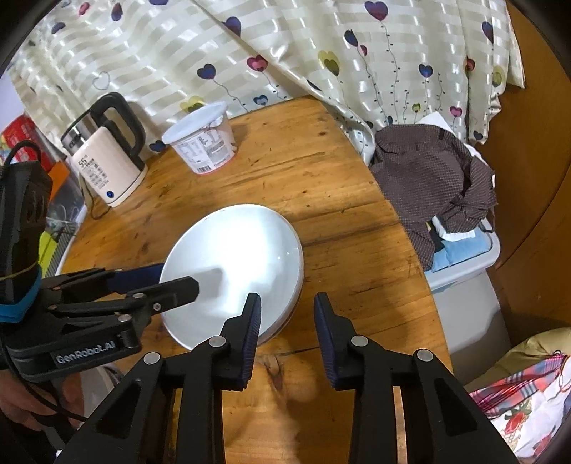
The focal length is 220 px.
Question: So how far away from us is the white lidded tub seen at column 202, row 143 in this picture?
(A) 95 mm
(B) 281 mm
(C) 485 mm
(D) 163 mm
Answer: B

Question: Report the point-to-point distance between the electric kettle seen at column 107, row 157 and the white lidded tub seen at column 202, row 143.
(A) 90 mm
(B) 273 mm
(C) 157 mm
Answer: B

Question: Quick one: depth of the electric kettle seen at column 107, row 157?
(A) 142 mm
(B) 218 mm
(C) 333 mm
(D) 93 mm
Answer: C

Question: Judging by depth only, is the brown cloth seen at column 435, row 178 nearer to the viewer than the spot at pixel column 385, row 277?
(A) No
(B) Yes
Answer: A

